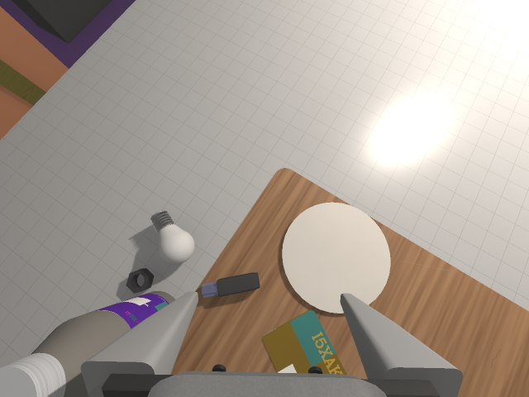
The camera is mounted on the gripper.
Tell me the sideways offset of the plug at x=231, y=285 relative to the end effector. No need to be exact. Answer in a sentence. Measured left/right from the fingertips, the plug at x=231, y=285 sits 34 millimetres left.
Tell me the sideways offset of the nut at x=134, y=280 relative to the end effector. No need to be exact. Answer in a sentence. Measured left/right from the fingertips, the nut at x=134, y=280 sits 130 millimetres left.
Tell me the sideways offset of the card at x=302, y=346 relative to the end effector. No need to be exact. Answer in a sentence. Measured left/right from the fingertips, the card at x=302, y=346 sits 30 millimetres right.
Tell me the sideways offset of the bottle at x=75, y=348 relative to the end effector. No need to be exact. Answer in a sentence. Measured left/right from the fingertips, the bottle at x=75, y=348 sits 98 millimetres left.
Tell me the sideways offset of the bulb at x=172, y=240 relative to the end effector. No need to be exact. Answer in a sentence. Measured left/right from the fingertips, the bulb at x=172, y=240 sits 86 millimetres left.
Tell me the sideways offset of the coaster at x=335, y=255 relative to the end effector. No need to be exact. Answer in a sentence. Measured left/right from the fingertips, the coaster at x=335, y=255 sits 65 millimetres right.
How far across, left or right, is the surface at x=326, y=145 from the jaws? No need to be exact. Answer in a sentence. With respect to the gripper tips, the lateral displacement of the surface at x=326, y=145 is 63 millimetres right.
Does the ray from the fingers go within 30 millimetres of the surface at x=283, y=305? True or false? False
